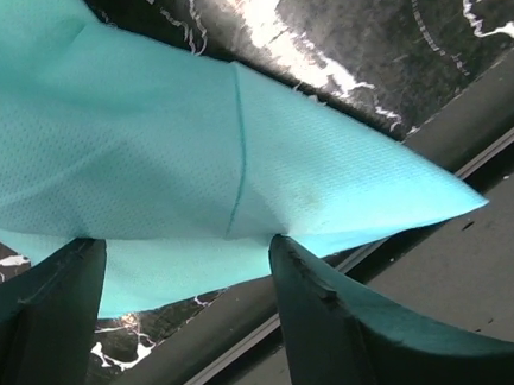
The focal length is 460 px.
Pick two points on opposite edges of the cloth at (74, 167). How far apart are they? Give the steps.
Actual size ≈ 9.2 cm
Edges: (21, 253), (154, 41)
Size in the image = √((154 - 21)² + (253 - 41)²) = 250 px
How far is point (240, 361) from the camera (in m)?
0.229
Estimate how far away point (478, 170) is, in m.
0.193
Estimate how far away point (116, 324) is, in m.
0.213
